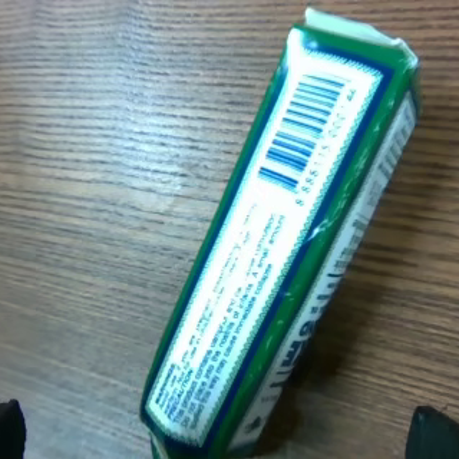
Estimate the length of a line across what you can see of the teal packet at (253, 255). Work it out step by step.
Real span: about 3.0 cm
Edge pixels: (207, 236), (334, 289)
Apparent span = sqrt((334 - 207)^2 + (289 - 236)^2) = 138 px
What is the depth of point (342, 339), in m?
0.121
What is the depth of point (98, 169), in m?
0.150
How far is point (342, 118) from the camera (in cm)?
8.8
